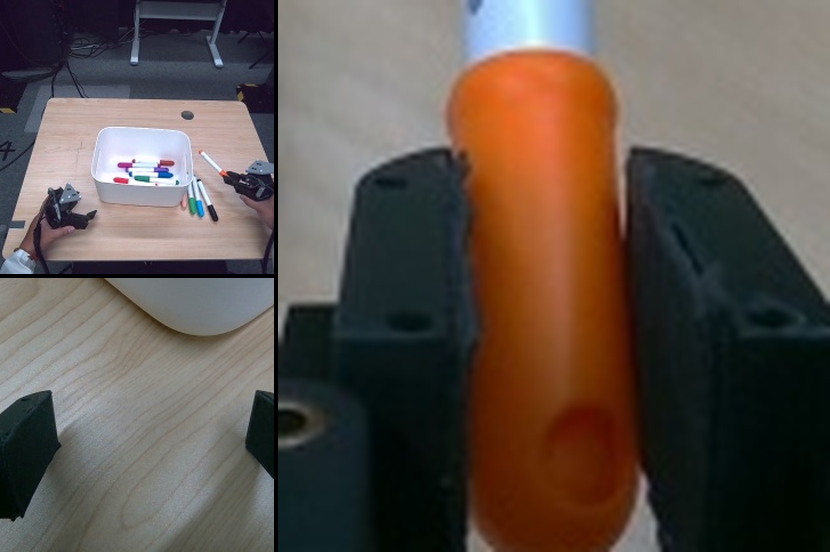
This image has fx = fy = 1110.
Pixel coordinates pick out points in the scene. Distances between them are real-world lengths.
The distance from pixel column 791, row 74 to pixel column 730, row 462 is 13.7 cm.
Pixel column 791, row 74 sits 20.3 cm from the camera.
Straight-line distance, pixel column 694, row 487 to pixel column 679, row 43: 13.6 cm.
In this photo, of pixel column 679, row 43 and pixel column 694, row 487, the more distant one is pixel column 679, row 43.
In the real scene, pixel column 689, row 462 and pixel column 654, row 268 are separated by 1.8 cm, point to point.
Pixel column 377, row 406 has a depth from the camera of 7.5 cm.
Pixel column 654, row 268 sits 9.4 cm from the camera.
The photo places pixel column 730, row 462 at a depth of 7.9 cm.
